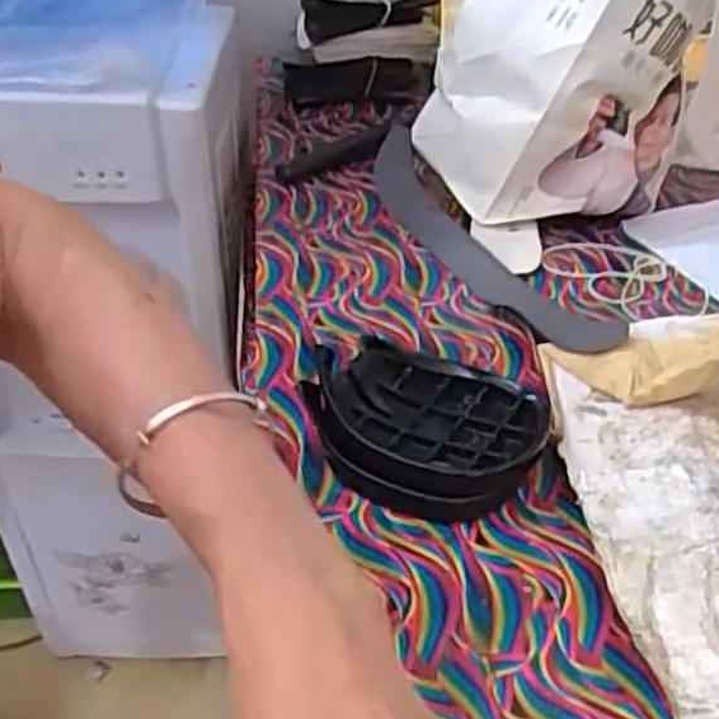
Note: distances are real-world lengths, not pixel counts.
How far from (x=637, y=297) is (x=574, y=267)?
0.06 meters

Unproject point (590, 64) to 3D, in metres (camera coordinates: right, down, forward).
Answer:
(0.171, -0.216, 0.654)

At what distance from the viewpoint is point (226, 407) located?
31.6 cm

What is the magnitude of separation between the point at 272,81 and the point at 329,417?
558mm

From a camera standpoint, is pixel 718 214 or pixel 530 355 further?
pixel 718 214

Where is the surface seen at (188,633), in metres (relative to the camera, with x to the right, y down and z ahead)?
(-0.215, 0.350, 1.108)

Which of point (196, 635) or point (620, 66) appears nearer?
point (620, 66)

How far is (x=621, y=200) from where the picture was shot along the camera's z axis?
2.365ft

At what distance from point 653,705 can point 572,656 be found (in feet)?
0.14

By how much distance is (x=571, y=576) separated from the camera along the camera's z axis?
456 millimetres

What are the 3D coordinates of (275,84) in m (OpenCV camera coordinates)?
(-0.086, -0.286, 0.953)

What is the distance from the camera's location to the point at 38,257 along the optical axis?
13.76 inches

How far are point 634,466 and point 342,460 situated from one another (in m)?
0.17

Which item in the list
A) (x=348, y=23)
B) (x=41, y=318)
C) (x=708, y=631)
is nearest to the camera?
(x=41, y=318)

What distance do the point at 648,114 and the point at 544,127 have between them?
0.310 ft

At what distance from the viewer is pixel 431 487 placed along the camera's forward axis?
47.5cm

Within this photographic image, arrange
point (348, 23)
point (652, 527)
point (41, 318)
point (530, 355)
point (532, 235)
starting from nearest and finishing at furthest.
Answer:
point (41, 318) → point (652, 527) → point (530, 355) → point (532, 235) → point (348, 23)

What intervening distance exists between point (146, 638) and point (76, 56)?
2.424 ft

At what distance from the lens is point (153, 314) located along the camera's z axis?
340mm

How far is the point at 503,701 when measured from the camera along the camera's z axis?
39.7cm

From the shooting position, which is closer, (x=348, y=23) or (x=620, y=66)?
(x=620, y=66)

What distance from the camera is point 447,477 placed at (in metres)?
0.47

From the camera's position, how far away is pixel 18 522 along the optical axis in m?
1.01
